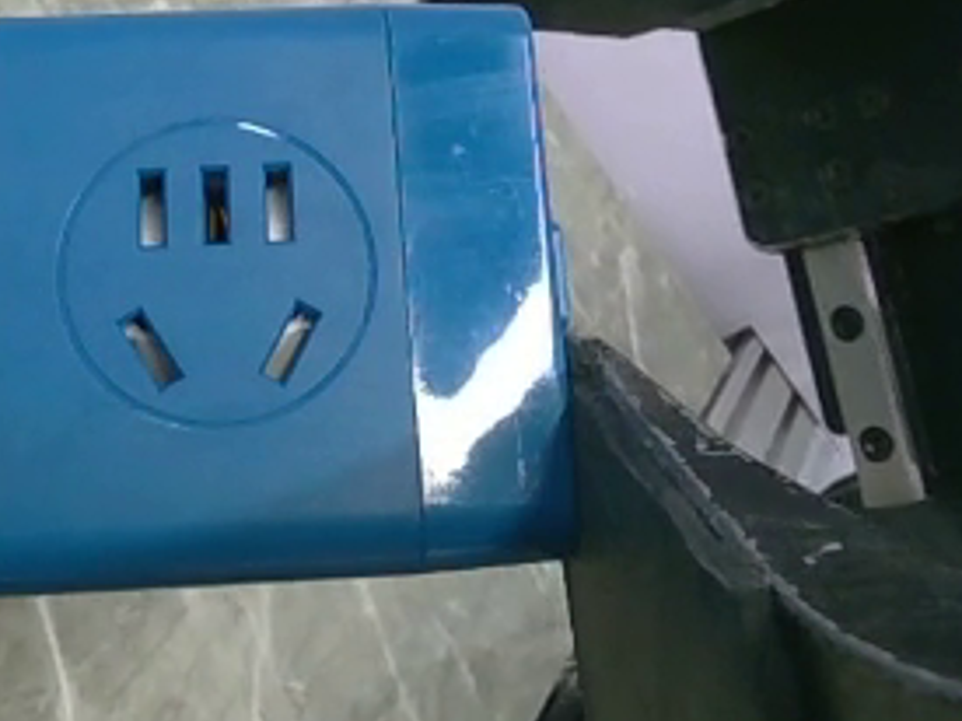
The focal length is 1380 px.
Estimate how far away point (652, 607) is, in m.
0.106
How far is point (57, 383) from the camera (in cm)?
13.1
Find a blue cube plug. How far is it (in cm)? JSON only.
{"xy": [274, 288], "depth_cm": 13.4}
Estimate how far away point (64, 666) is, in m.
0.350
